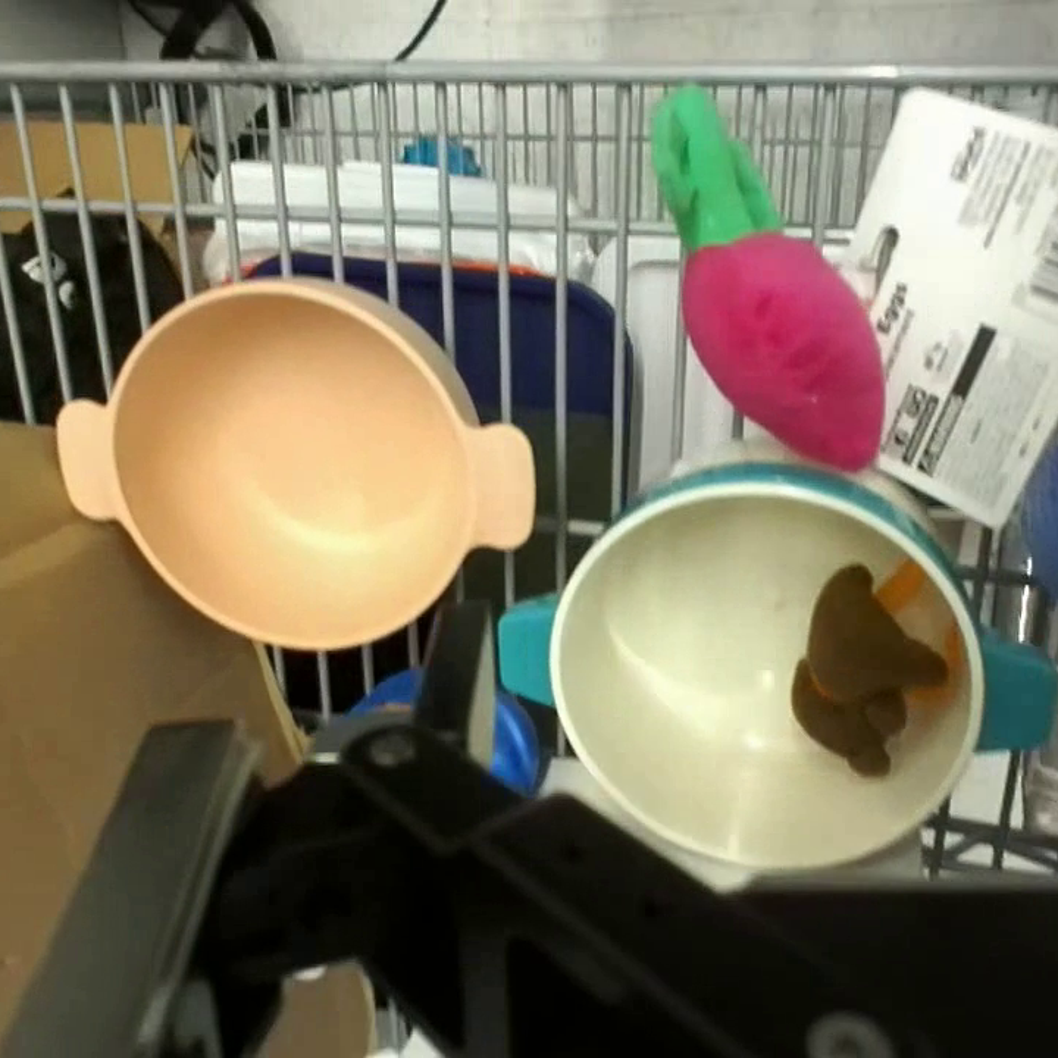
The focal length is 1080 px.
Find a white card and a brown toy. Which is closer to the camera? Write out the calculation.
White card: pixel (1013, 207), depth ≈ 28.5 cm
Brown toy: pixel (869, 663), depth ≈ 32.9 cm
Depths: 28.5 < 32.9
Closer to the camera: white card
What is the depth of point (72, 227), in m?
0.79
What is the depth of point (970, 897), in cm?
9.3
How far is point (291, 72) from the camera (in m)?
0.35
